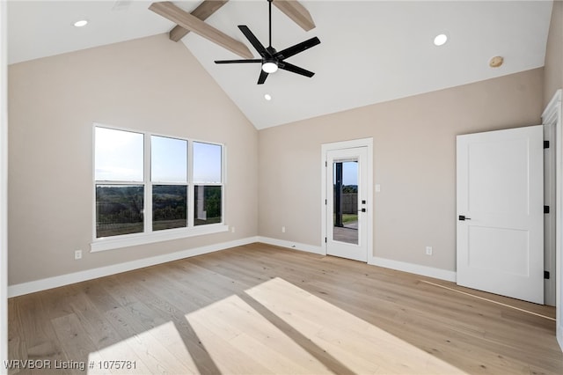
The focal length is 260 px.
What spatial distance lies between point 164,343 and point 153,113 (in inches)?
147

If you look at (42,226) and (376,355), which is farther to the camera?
(42,226)

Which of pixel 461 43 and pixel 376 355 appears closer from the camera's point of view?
pixel 376 355

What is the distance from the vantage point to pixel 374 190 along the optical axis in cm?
464

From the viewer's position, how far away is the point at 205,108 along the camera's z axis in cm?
545

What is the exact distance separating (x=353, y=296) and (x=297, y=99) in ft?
12.0

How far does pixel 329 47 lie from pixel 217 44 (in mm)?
1837

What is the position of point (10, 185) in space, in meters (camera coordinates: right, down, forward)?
(-3.35, -0.03, 3.26)

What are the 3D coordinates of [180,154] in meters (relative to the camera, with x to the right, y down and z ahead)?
(-1.96, -0.64, 5.16)

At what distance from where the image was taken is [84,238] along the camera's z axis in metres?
3.85

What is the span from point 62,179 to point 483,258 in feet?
19.2

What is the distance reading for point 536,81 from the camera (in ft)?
10.7

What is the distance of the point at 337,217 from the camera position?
5.24m

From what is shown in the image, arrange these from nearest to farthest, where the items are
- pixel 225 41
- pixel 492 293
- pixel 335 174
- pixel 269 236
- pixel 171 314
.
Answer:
1. pixel 171 314
2. pixel 492 293
3. pixel 225 41
4. pixel 335 174
5. pixel 269 236

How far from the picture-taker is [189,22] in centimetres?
381

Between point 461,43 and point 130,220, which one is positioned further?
point 130,220

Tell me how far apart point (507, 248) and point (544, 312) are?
741 mm

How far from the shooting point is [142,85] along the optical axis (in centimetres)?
447

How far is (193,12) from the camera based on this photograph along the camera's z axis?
405 centimetres

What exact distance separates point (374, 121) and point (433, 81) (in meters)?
1.05

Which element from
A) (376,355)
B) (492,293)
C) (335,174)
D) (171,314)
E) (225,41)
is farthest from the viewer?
(335,174)

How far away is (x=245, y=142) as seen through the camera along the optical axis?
6.32 meters

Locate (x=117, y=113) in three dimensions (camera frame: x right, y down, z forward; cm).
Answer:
(-260, -118, 419)
